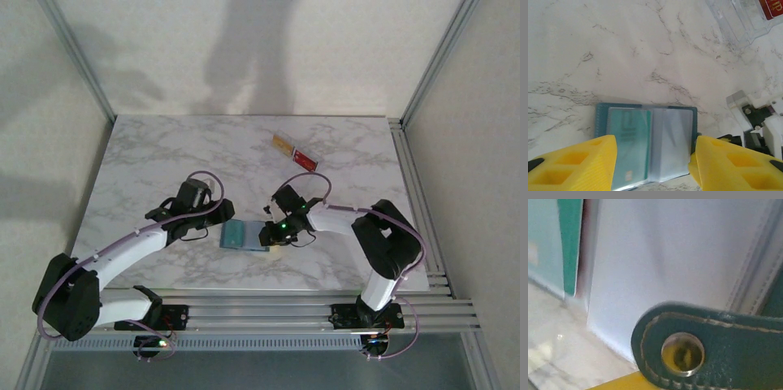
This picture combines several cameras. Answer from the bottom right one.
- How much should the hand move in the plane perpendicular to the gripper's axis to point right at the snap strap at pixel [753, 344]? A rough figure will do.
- 1 cm right, then 3 cm up
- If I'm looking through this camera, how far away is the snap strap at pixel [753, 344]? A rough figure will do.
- 6 cm
